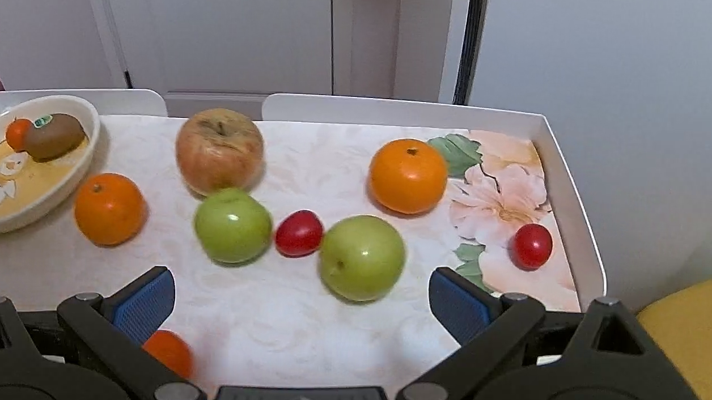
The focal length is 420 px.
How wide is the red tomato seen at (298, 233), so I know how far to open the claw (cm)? 3.6 cm
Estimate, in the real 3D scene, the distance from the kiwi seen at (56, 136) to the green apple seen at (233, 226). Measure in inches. 9.2 in
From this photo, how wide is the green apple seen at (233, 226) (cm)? 5.1 cm
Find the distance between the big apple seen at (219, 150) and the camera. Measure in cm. 30.7 cm
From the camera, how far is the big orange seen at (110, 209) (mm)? 293 mm
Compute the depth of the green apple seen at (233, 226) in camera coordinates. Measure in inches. 10.7 in
